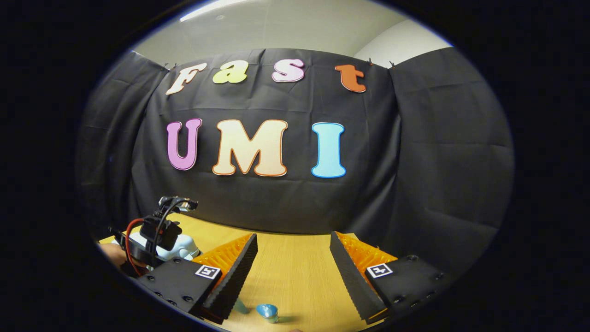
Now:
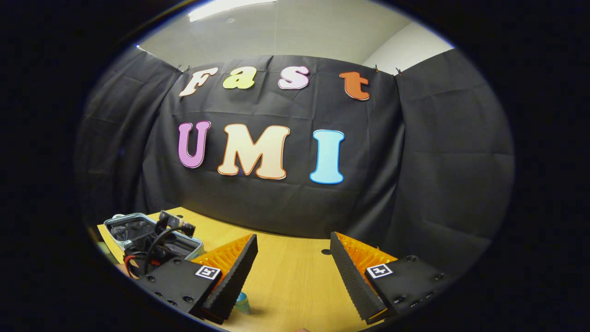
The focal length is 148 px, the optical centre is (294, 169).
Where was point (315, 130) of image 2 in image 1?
[314, 123]
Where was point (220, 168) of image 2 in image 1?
[215, 169]
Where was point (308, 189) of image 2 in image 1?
[310, 185]
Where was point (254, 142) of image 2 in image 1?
[250, 138]
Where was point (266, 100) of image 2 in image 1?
[260, 94]
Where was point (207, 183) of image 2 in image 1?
[201, 185]
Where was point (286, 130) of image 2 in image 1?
[284, 124]
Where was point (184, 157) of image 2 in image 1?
[175, 159]
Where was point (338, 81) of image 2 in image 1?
[334, 73]
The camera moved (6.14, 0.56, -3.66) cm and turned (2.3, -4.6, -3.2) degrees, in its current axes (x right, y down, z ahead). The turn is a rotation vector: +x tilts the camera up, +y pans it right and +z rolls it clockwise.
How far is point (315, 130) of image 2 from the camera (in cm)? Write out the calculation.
Match in image 1: (314, 123)
Lens distortion: too large to triangulate
Estimated depth ≈ 77.5 cm
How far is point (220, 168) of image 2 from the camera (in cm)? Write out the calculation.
Match in image 1: (215, 169)
Lens distortion: too large to triangulate
Estimated depth ≈ 74.8 cm
